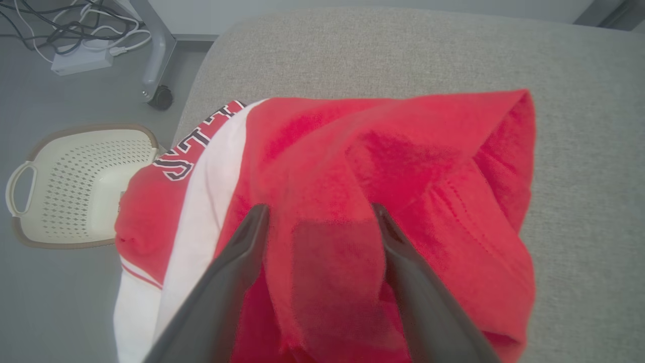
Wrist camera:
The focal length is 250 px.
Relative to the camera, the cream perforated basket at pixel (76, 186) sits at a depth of 56 cm.
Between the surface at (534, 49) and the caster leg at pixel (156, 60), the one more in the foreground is the surface at (534, 49).
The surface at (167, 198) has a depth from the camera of 17 cm.
